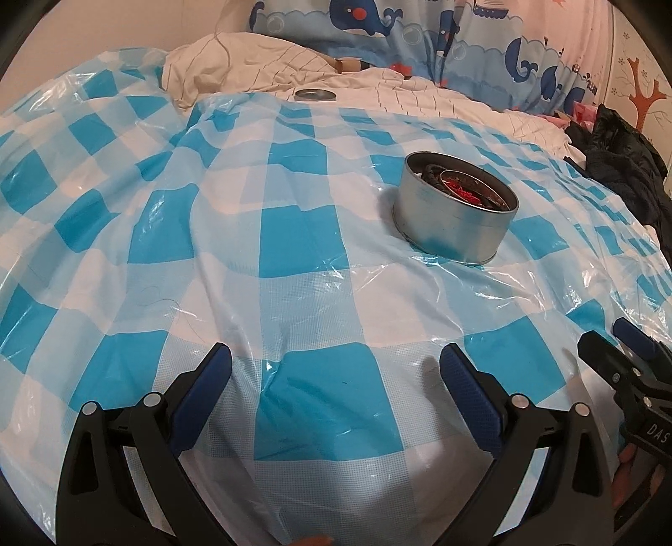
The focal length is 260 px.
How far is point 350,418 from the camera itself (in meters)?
0.092

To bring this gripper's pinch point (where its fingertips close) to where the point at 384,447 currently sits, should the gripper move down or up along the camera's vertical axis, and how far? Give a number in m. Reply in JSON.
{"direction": "down", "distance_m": 0.031}

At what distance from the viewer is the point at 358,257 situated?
0.529 ft

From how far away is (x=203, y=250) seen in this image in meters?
0.138

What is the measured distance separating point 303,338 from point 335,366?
22mm

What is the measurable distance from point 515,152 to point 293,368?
1.836 feet

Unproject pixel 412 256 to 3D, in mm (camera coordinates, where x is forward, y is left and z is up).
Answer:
(169, -53, 12)

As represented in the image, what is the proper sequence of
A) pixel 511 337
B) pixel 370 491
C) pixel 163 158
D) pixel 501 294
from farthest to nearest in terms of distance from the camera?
pixel 163 158 → pixel 501 294 → pixel 511 337 → pixel 370 491

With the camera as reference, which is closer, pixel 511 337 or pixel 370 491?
pixel 370 491

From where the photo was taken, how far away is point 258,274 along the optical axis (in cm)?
14.9

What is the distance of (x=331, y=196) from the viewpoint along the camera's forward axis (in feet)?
0.641

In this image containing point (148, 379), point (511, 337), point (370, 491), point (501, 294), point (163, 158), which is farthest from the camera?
point (163, 158)

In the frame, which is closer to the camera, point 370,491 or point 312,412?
point 370,491

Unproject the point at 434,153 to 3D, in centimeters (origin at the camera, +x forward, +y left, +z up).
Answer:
(20.6, -9.2, 11.0)

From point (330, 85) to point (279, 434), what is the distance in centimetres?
80.4

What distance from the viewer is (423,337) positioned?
0.129 m

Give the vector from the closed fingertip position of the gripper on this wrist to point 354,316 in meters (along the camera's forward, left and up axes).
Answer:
(0.004, -0.011, 0.012)

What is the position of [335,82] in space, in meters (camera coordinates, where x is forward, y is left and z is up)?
(0.612, -0.004, 0.560)

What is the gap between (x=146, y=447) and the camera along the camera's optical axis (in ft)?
0.136

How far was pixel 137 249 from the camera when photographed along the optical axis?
0.460 ft

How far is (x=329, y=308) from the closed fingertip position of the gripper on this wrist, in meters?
0.018

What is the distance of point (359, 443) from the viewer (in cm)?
8.2

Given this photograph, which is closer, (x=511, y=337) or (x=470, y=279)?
(x=511, y=337)

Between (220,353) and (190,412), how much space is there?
0.105 feet

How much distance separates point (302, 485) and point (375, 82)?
0.882 meters

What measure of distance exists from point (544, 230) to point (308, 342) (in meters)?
0.242

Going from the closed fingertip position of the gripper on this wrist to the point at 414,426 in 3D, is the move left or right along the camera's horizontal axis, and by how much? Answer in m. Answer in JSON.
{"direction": "right", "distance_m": 0.033}
